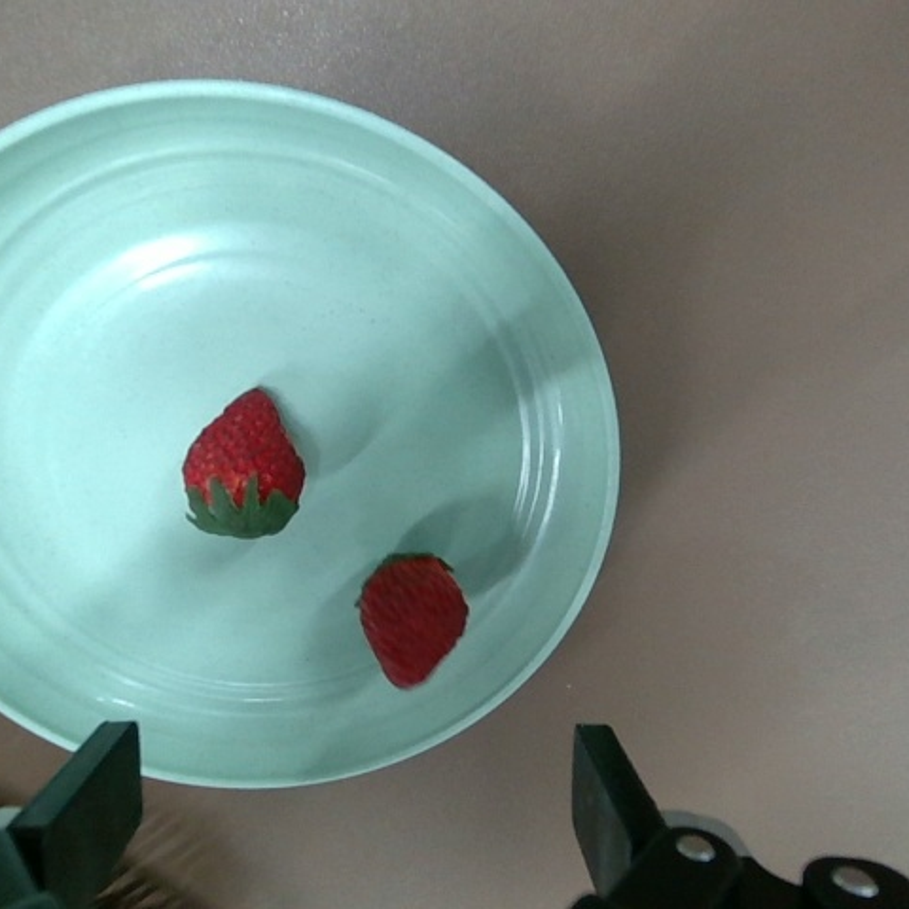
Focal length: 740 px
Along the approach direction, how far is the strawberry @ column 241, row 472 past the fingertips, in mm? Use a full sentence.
The fingertips would draw even with the strawberry @ column 241, row 472 after a forward move of 24 mm.
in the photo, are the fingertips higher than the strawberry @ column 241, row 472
No.
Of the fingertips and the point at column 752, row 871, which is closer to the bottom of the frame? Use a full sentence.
The point at column 752, row 871 is nearer the bottom of the frame than the fingertips.
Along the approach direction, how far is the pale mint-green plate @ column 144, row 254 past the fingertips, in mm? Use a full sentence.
The fingertips would draw even with the pale mint-green plate @ column 144, row 254 after a forward move of 31 mm.
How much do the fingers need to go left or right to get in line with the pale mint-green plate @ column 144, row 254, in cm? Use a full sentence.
The arm's lateral step to align the jaws with the pale mint-green plate @ column 144, row 254 is 6 cm to the left.
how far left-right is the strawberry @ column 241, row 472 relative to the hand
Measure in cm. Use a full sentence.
The horizontal offset in the image from the tool tip to the strawberry @ column 241, row 472 is 3 cm to the left.
